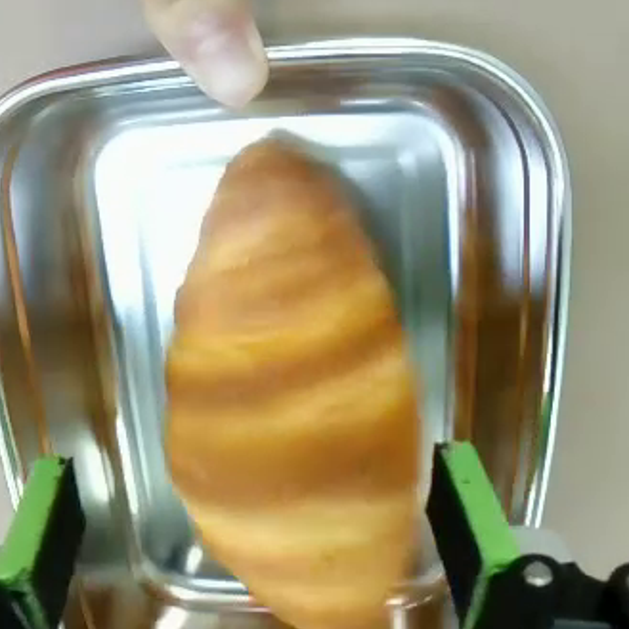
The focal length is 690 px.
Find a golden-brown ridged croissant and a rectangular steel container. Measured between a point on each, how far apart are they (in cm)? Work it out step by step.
Golden-brown ridged croissant: at (291, 408), depth ≈ 14.7 cm
Rectangular steel container: at (505, 155), depth ≈ 14.5 cm
Offset in the image plane ≈ 7.4 cm
Depth offset = 14.7 - 14.5 = 0.2 cm
Total distance = √(offset in the image plane² + depth offset²) = √(7.4² + 0.2²) = 7.4 cm
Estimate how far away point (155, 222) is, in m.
0.189
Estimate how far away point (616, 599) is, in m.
0.084
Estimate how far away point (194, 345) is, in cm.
15.2
